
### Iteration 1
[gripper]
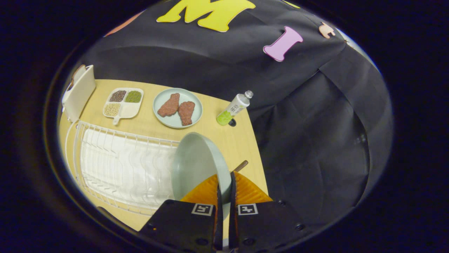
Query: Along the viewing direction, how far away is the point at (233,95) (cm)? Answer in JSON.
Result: {"estimate_cm": 69.9}
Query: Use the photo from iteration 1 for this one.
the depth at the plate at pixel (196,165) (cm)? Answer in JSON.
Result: {"estimate_cm": 20.6}

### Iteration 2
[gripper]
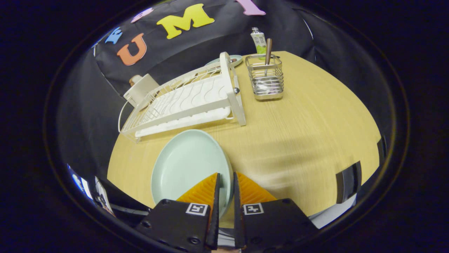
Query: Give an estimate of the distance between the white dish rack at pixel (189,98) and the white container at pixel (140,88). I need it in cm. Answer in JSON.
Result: {"estimate_cm": 34.8}
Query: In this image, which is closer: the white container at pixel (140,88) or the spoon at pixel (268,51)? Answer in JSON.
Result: {"estimate": "spoon"}
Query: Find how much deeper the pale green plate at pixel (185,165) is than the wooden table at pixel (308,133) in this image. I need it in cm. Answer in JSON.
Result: {"estimate_cm": 3.2}
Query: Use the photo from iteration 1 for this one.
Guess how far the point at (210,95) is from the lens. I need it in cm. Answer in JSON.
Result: {"estimate_cm": 66.1}

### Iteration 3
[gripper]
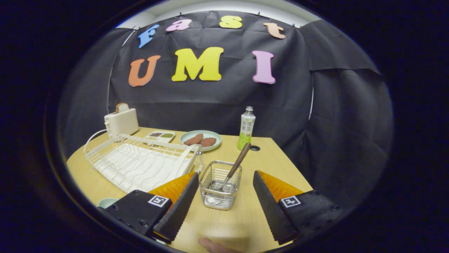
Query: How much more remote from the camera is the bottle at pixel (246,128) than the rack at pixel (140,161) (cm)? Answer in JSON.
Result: {"estimate_cm": 16.4}
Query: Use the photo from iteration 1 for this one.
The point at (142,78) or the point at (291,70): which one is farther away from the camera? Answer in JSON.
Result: {"estimate": "point at (291,70)"}

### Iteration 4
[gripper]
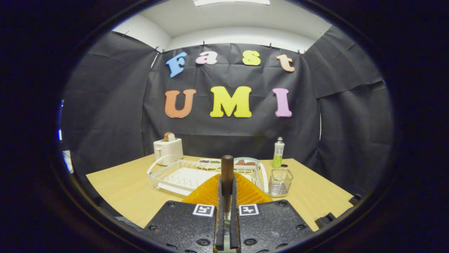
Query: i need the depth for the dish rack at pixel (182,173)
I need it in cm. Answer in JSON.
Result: {"estimate_cm": 43.9}
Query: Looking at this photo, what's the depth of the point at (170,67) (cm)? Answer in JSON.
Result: {"estimate_cm": 88.4}
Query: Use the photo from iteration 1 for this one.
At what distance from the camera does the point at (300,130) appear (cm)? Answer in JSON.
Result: {"estimate_cm": 68.2}
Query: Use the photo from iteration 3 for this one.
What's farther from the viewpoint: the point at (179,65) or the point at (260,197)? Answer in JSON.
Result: {"estimate": "point at (179,65)"}

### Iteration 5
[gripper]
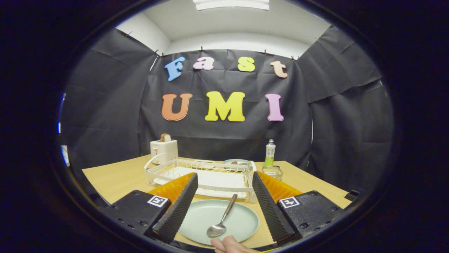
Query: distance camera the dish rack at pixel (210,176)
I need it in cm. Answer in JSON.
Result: {"estimate_cm": 46.1}
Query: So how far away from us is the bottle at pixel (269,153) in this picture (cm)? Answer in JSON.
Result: {"estimate_cm": 64.1}
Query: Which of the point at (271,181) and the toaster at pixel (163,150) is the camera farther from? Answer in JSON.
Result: {"estimate": "toaster at pixel (163,150)"}
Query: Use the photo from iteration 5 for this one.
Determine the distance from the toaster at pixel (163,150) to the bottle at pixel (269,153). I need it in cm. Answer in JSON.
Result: {"estimate_cm": 61.9}
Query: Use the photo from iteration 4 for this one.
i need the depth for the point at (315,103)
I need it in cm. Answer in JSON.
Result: {"estimate_cm": 81.6}
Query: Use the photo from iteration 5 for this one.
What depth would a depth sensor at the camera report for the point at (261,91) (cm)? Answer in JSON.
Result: {"estimate_cm": 95.3}
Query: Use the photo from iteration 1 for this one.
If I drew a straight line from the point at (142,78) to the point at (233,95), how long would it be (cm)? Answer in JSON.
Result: {"estimate_cm": 57.5}
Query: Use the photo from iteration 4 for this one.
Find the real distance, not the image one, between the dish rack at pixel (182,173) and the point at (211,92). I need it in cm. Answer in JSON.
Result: {"estimate_cm": 74.7}
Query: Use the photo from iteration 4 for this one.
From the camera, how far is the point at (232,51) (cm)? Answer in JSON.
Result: {"estimate_cm": 88.7}
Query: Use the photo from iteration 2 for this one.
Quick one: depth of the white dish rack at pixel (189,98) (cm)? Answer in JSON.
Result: {"estimate_cm": 32.7}
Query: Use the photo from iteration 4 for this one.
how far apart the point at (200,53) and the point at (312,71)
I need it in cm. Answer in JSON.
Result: {"estimate_cm": 121.0}
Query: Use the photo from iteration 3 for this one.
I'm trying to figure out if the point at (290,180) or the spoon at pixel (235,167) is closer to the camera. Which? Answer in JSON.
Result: {"estimate": "spoon at pixel (235,167)"}
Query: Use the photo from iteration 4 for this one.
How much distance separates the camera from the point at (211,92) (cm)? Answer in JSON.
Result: {"estimate_cm": 90.0}
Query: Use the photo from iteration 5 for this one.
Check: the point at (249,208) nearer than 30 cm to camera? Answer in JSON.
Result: {"estimate": true}
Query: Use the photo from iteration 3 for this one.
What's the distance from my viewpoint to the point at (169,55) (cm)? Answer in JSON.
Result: {"estimate_cm": 54.2}
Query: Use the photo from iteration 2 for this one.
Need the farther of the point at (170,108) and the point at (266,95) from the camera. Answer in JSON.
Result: {"estimate": "point at (170,108)"}
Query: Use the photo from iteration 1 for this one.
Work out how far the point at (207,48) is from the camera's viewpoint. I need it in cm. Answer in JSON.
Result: {"estimate_cm": 37.4}
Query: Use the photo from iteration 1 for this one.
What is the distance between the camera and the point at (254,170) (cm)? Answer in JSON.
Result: {"estimate_cm": 46.9}
